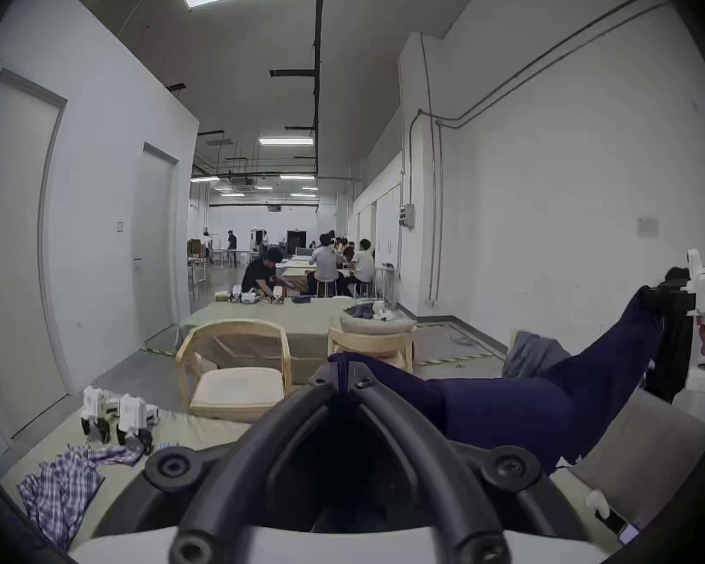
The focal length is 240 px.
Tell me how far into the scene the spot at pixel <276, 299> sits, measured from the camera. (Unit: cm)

267.1 cm

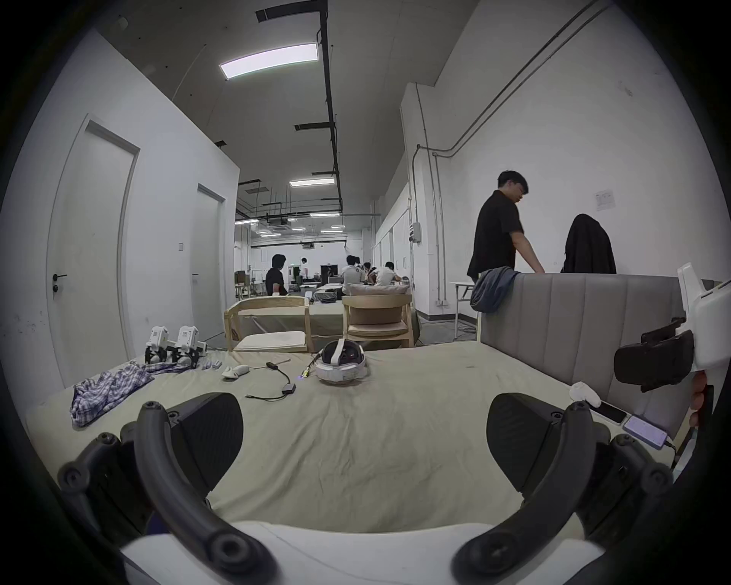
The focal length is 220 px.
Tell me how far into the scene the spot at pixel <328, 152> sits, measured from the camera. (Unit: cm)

567.6 cm

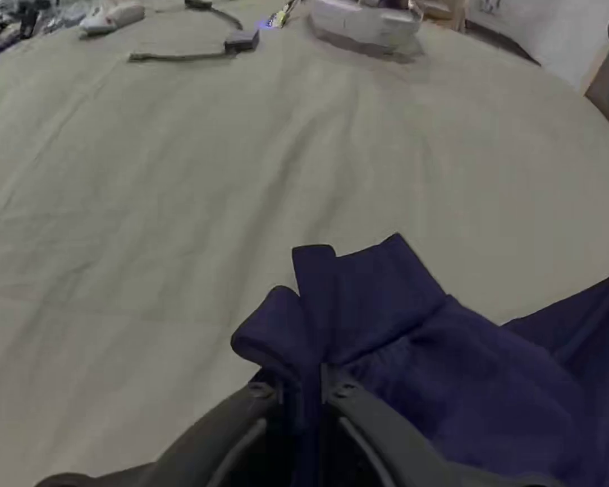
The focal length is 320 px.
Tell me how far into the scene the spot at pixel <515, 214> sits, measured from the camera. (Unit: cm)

25.3 cm

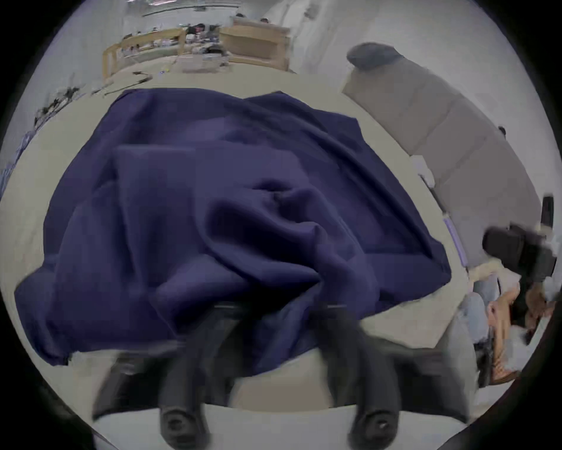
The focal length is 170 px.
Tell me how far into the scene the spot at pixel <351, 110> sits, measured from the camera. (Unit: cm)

42.1 cm

